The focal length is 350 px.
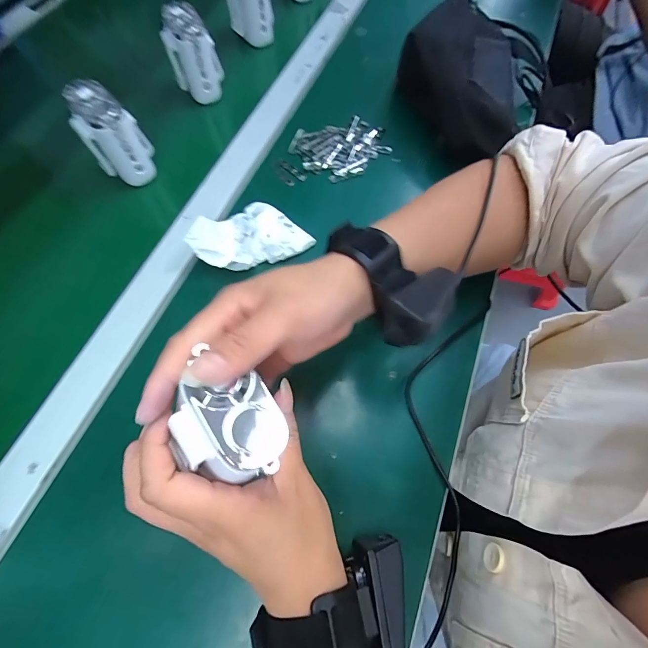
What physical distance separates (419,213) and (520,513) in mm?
207

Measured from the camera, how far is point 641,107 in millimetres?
641

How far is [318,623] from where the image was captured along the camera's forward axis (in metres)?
0.187

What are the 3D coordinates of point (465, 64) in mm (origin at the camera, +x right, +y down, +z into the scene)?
(163, -298, 405)

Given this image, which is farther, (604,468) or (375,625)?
(375,625)

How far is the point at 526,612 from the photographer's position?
7.21 inches

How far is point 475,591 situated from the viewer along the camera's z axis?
0.214 m

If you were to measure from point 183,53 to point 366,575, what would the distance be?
554mm

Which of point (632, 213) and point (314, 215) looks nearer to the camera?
point (632, 213)

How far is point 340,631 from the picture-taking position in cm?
18.8

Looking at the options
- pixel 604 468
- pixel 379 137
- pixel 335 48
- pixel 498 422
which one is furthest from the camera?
pixel 335 48

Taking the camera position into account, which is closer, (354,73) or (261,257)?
(261,257)

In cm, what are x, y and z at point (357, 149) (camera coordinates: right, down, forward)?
(4.1, -21.5, 43.3)

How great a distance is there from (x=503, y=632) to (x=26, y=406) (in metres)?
0.691

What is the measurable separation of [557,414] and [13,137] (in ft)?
2.600

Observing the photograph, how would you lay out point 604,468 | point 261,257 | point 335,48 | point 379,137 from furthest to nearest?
point 335,48 → point 379,137 → point 261,257 → point 604,468

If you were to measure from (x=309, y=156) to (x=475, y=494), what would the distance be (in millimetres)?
391

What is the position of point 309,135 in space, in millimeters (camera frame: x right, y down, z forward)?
(-18, -236, 441)

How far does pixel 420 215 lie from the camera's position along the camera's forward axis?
0.262 m

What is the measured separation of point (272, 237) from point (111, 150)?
0.625ft

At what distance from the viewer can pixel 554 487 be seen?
19.9cm

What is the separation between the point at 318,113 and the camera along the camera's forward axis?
0.515 meters

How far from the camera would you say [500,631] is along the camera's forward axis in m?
0.188
